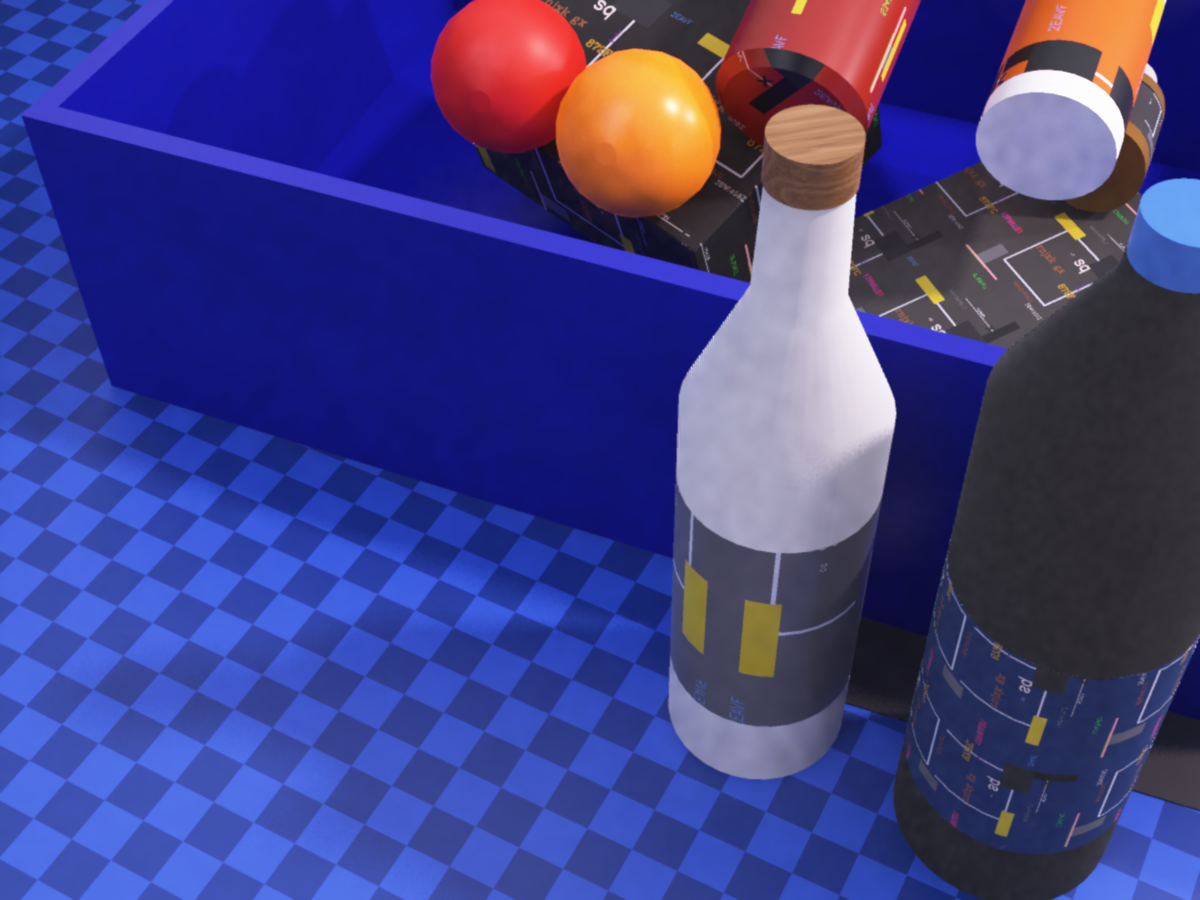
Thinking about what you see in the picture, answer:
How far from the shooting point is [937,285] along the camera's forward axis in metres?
0.797

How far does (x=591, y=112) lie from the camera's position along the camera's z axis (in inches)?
28.55

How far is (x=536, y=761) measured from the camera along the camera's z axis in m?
0.678

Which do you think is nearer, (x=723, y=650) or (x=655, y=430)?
(x=723, y=650)

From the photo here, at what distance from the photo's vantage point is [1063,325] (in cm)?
46.9

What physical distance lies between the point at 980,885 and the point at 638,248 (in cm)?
36.1

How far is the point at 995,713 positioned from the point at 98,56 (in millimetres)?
500

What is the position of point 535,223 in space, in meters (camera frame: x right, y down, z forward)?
(-0.037, -0.131, 0.918)

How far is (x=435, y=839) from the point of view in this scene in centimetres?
65.4

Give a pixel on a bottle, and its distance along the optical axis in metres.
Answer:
(780, 475), 0.533 metres

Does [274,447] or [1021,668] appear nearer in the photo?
[1021,668]

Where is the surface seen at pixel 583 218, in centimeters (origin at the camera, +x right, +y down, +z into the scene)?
(-0.9, -12.3, 84.8)

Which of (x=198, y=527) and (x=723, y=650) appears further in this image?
(x=198, y=527)

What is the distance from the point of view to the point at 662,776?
2.207 feet

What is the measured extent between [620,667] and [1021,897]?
195mm

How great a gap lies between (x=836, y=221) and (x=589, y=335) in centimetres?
20.0

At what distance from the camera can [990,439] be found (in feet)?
1.601

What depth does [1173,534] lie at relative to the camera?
464 millimetres
